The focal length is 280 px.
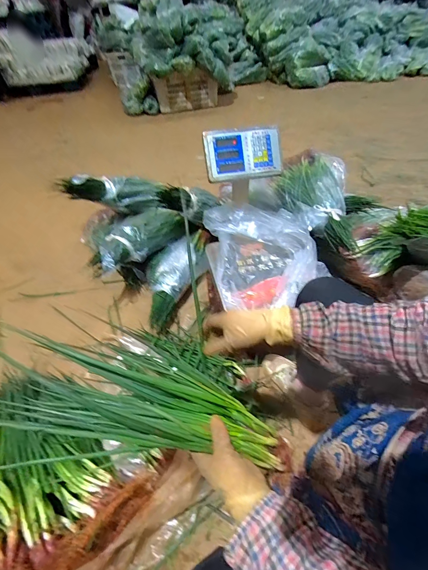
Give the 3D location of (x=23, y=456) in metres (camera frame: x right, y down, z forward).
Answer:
(-0.372, 0.335, 0.549)

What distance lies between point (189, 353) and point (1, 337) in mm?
710

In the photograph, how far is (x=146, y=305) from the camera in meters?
1.084

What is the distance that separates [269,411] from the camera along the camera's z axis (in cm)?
79.9

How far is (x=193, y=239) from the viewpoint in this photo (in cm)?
114.3

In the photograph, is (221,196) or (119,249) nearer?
(119,249)

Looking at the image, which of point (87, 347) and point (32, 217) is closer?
point (87, 347)

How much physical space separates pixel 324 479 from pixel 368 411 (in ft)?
0.414

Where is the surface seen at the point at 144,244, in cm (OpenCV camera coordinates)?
(-26.1, -15.1, 104.9)

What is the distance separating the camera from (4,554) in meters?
0.425

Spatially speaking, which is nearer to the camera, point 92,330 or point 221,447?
point 221,447

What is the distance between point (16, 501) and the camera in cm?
48.2

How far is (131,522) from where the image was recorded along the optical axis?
1.776 feet

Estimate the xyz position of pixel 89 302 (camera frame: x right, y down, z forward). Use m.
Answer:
(-0.490, 0.071, 1.106)

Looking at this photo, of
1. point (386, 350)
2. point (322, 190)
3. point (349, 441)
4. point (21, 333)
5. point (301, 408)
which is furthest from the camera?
point (21, 333)

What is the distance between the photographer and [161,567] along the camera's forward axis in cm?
59.7

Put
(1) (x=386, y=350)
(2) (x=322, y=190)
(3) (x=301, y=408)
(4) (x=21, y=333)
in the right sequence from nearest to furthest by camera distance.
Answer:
(1) (x=386, y=350), (3) (x=301, y=408), (2) (x=322, y=190), (4) (x=21, y=333)

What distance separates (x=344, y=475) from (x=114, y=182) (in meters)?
1.207

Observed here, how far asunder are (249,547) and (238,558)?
0.066ft

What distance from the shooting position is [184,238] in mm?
1165

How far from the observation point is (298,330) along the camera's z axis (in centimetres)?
38.0

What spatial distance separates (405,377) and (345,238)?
0.605 meters

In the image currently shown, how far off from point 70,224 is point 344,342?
163.5 cm
